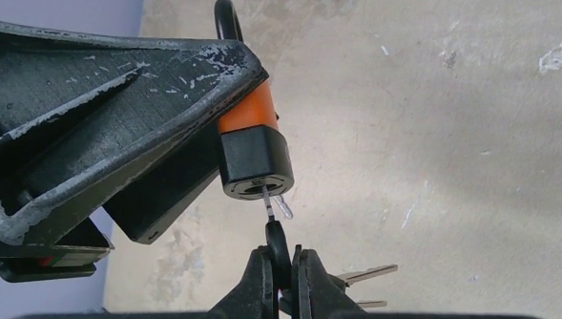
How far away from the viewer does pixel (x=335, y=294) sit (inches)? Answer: The distance from the camera to pixel (x=335, y=294) is 3.7 inches.
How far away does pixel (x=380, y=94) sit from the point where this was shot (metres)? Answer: The depth of pixel (x=380, y=94) is 0.303 metres.
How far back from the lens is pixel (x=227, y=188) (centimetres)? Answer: The distance from the camera to pixel (x=227, y=188) is 13.1 centimetres.
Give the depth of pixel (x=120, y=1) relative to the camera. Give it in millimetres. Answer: Seen from the camera, pixel (x=120, y=1) lies at a depth of 605 millimetres.
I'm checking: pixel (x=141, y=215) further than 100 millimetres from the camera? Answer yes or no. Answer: yes
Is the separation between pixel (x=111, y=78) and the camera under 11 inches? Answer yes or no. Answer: yes
